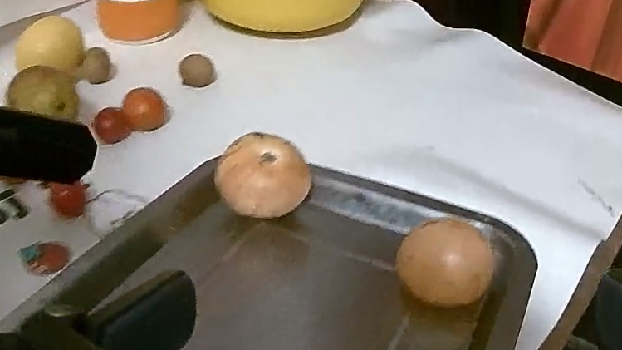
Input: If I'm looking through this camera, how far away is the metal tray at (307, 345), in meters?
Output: 0.271 meters
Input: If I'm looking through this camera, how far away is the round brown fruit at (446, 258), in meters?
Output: 0.292 meters
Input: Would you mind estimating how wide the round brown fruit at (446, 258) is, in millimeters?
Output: 48 millimeters
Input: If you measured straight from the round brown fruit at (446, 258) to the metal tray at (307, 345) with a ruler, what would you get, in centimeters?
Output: 7.7 centimeters
